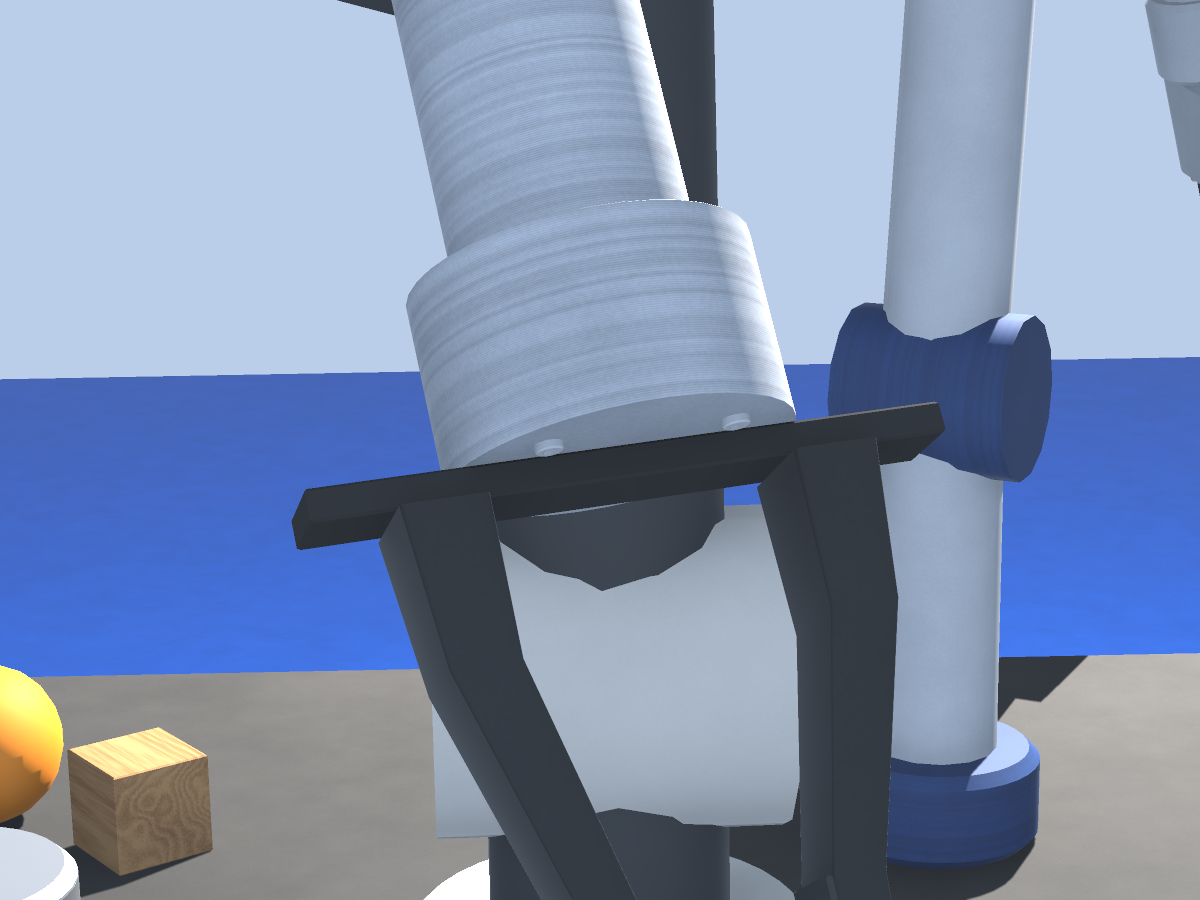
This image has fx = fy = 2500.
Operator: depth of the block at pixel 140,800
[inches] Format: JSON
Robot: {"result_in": 35}
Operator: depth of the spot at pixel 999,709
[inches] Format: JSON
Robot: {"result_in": 41}
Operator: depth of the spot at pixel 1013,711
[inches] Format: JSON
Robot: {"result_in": 41}
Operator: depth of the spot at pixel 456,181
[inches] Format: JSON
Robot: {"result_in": 17}
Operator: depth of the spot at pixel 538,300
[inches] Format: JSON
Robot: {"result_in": 16}
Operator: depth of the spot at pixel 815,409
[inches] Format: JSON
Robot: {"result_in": 196}
